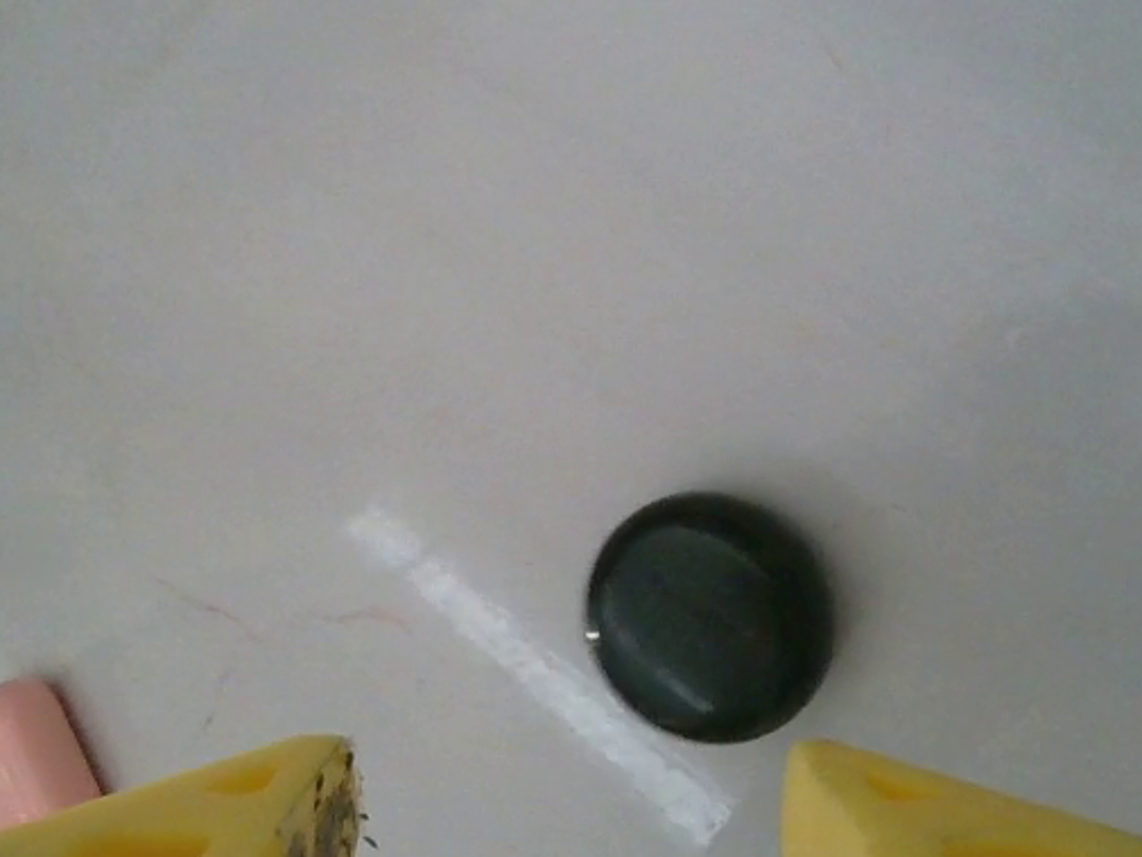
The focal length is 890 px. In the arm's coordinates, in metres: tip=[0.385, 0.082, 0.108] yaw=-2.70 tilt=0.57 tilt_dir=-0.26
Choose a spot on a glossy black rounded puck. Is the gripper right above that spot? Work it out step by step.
Glossy black rounded puck: pixel (708, 598)
Going straight down, the gripper lands at: (747, 608)
Offset right in the picture ≈ -0.007 m
Offset up in the picture ≈ 0.001 m
Picture right, in the arm's axes = (cos(yaw), sin(yaw)) = (cos(-2.70), sin(-2.70)) = (-0.904, -0.427)
Picture up, in the arm's axes = (-sin(yaw), cos(yaw)) = (0.427, -0.904)
Move = offset right * picture right + offset up * picture up = -0.007 * (-0.904, -0.427) + 0.001 * (0.427, -0.904) = (0.007, 0.002) m
New position = tip + move = (0.385, 0.082) + (0.007, 0.002) = (0.392, 0.084) m
Length of the move = sqrt(0.007^2 + 0.002^2) = 0.007 m
Lined up (within 0.02 m)? 0.007 < 0.02, so yes
